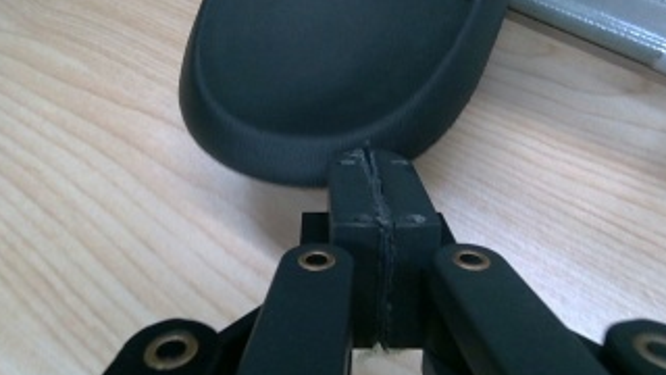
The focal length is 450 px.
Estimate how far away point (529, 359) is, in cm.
5.2
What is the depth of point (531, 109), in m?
0.159
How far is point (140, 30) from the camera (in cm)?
20.1
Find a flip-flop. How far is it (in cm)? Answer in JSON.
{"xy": [344, 32], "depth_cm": 12.9}
